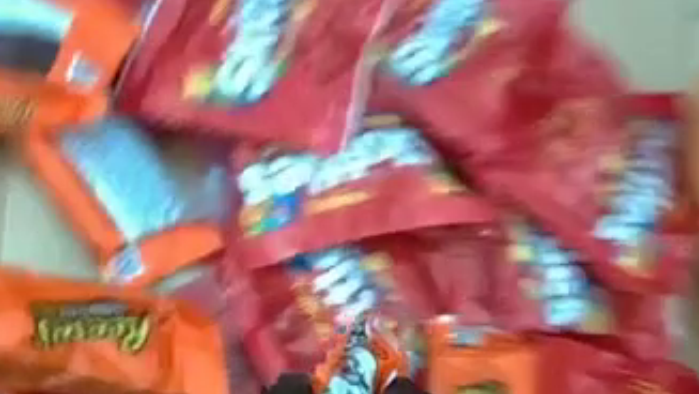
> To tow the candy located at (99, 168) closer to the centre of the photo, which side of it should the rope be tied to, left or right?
Right
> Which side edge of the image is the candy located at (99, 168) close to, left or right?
Left
